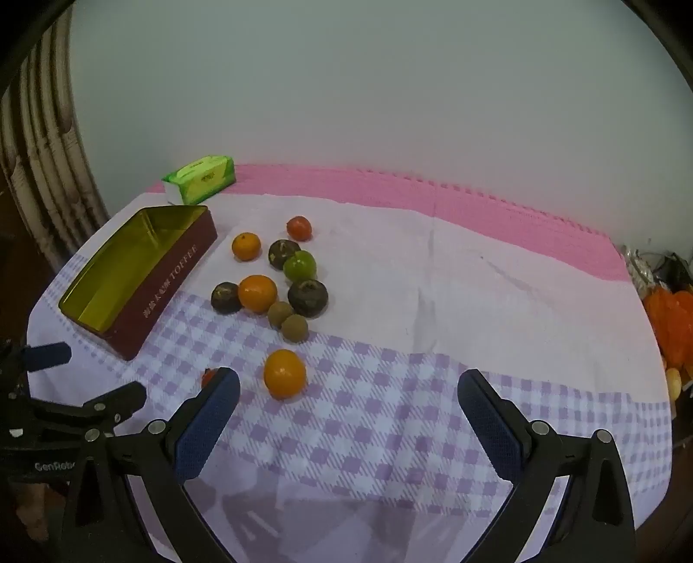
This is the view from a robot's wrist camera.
### Say which is more distant from the camera: the point at (x=221, y=416) or the point at (x=547, y=126).
The point at (x=547, y=126).

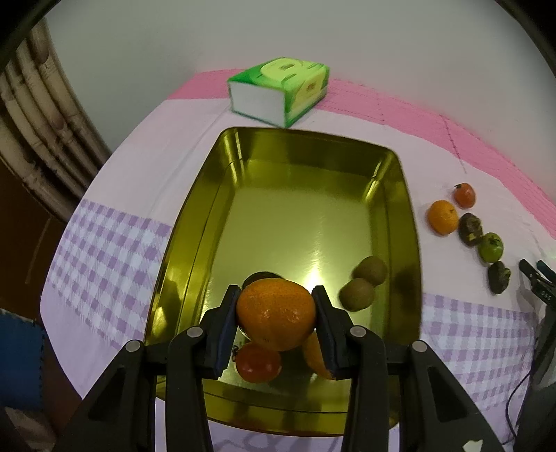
### Say which is more distant from the camera: the point at (x=139, y=292) or the point at (x=342, y=339).
The point at (x=139, y=292).

